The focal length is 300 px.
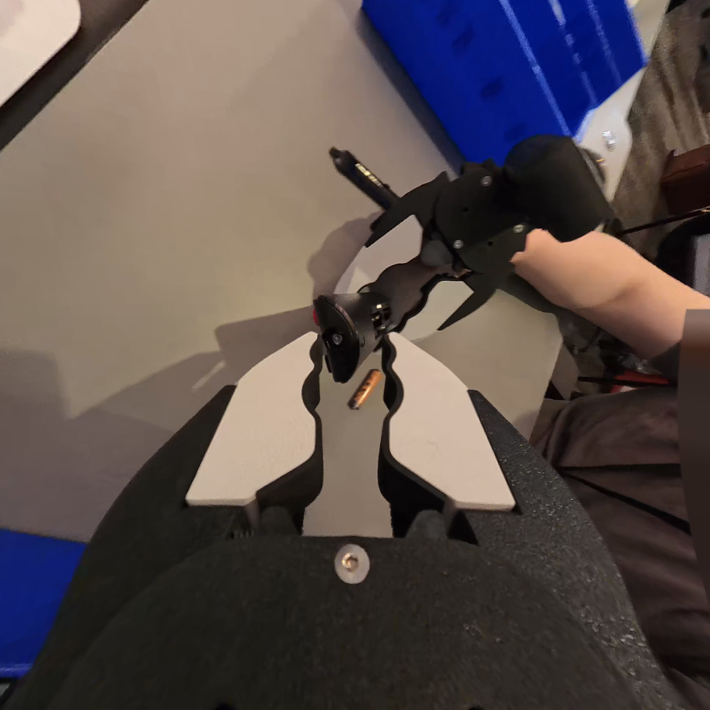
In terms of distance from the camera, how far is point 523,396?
42.4 centimetres

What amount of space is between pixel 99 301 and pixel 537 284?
1.459 feet

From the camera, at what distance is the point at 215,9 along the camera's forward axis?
0.221m

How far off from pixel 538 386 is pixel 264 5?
51.5 centimetres

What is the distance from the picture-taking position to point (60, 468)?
0.610 ft

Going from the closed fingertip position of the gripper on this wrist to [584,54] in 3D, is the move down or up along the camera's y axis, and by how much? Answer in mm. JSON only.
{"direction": "up", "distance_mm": 360}

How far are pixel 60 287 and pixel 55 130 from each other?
95 millimetres

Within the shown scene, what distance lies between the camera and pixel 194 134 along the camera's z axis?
21.7 centimetres

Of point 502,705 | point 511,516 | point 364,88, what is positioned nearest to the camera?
point 502,705

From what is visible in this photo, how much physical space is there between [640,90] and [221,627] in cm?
353.7

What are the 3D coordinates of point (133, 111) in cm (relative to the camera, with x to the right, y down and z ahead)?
(-14.8, -16.3, 19.9)

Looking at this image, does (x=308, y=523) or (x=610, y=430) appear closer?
(x=308, y=523)

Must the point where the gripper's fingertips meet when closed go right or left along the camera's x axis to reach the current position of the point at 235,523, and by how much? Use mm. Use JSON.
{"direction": "left", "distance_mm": 23}

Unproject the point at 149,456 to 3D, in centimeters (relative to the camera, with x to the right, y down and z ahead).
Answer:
(-14.4, 7.1, 20.8)

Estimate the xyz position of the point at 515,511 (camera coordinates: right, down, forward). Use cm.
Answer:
(3.3, 3.3, 6.2)

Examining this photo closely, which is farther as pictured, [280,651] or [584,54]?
[584,54]

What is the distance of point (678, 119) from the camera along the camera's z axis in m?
2.499

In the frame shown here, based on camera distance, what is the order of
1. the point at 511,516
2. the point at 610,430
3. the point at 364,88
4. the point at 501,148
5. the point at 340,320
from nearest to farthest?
the point at 511,516 → the point at 340,320 → the point at 364,88 → the point at 501,148 → the point at 610,430

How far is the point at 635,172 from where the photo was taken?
7.051 feet

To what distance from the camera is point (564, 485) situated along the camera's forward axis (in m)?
0.067

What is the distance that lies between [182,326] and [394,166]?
0.255 metres

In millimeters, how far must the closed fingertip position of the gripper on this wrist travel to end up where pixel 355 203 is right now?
195

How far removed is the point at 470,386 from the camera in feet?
1.208

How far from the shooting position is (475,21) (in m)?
0.243

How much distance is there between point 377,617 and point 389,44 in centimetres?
42.8

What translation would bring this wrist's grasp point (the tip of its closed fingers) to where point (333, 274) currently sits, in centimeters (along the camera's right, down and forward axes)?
(-1.9, -6.6, 13.0)

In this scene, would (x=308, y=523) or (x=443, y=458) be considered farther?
(x=308, y=523)
